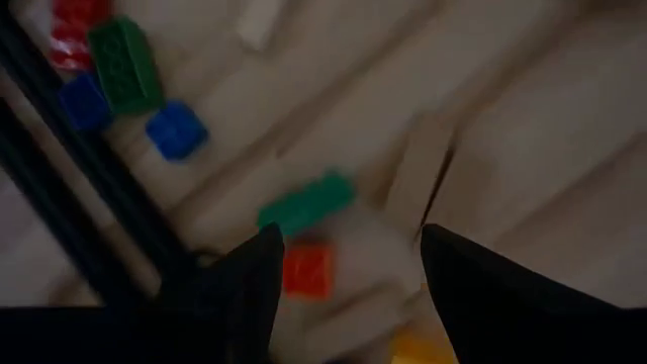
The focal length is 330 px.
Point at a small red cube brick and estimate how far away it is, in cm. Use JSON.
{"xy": [308, 258], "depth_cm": 21.6}
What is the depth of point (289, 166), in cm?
23.6
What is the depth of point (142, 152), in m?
0.258
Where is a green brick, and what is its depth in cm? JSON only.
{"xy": [119, 50], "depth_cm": 23.3}
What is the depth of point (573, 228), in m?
0.205
